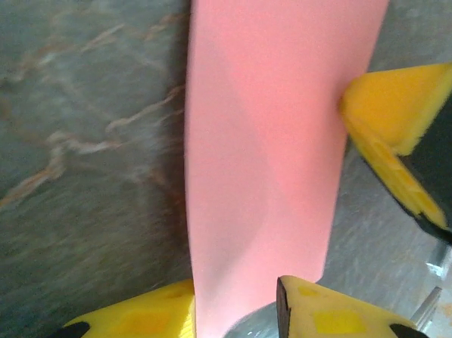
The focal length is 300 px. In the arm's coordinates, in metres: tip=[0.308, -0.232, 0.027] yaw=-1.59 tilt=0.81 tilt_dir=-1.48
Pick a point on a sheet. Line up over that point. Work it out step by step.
Sheet: at (257, 151)
Going straight down, the gripper lands at: (213, 273)
Error right in the image ~ 0.022 m
Error up in the image ~ 0.038 m
Image right, in the arm's axes = (cos(yaw), sin(yaw)) = (cos(-1.59), sin(-1.59)) = (-0.019, -1.000)
Image up, in the arm's axes = (-sin(yaw), cos(yaw)) = (1.000, -0.019)
Move = error right * image right + error up * image up = 0.022 * (-0.019, -1.000) + 0.038 * (1.000, -0.019) = (0.038, -0.023) m
Target = tip + move = (0.308, -0.232) + (0.038, -0.023) = (0.346, -0.255) m
Distance to move = sqrt(0.038**2 + (-0.023)**2) = 0.044 m
Lined up before the move (within 0.02 m)? 0.044 >= 0.02, so no
